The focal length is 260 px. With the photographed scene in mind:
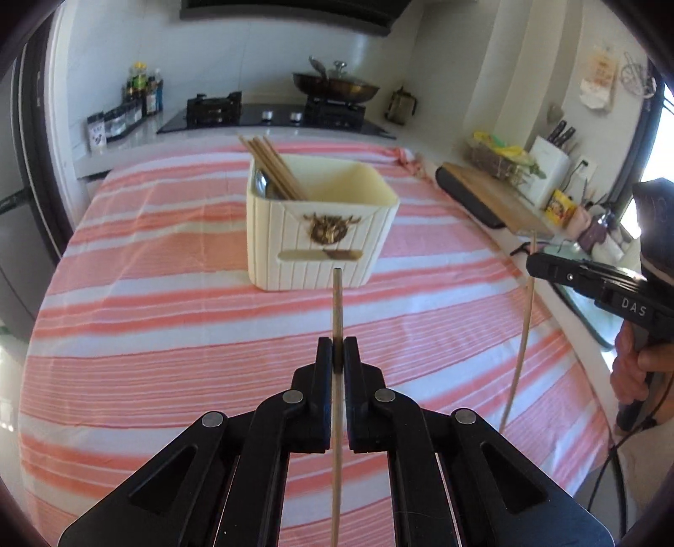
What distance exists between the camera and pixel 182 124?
22.73 inches

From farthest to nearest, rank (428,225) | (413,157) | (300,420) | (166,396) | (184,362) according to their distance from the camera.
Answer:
(413,157), (428,225), (184,362), (166,396), (300,420)

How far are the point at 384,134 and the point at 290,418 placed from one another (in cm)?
88.2

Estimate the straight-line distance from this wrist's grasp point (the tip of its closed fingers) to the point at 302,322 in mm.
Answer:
161

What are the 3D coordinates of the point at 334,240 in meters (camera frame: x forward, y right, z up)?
(0.268, 0.000, 0.040)

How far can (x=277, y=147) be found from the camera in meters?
0.569

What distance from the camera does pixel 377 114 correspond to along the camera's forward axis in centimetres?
111.2

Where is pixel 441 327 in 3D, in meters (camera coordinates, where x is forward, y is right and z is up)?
(0.321, 0.141, -0.065)

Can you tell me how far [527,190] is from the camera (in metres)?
0.723

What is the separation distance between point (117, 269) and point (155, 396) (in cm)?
19.9

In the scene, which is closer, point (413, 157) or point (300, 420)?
point (300, 420)

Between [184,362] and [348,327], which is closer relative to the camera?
[184,362]

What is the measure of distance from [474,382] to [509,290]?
0.753 ft

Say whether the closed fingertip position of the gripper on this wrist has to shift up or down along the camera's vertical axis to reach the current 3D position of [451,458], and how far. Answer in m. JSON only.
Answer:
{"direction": "down", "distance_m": 0.020}

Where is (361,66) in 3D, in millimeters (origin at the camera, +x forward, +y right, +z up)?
(909, 126, 985)

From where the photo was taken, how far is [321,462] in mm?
186

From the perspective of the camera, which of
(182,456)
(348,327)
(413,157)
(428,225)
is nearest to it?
(182,456)

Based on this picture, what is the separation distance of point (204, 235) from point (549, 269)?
0.408 metres

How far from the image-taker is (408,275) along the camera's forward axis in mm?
376

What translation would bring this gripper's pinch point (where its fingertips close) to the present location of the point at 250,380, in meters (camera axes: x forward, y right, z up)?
(0.097, -0.080, -0.063)

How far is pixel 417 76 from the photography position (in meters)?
0.896

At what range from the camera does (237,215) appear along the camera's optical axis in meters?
0.392

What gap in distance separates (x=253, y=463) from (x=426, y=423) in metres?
0.051

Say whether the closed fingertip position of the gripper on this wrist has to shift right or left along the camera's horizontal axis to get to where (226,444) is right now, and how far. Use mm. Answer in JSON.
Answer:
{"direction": "left", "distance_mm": 33}

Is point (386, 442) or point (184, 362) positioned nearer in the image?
point (386, 442)

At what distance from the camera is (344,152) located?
2.059 feet

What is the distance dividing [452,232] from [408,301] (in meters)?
0.245
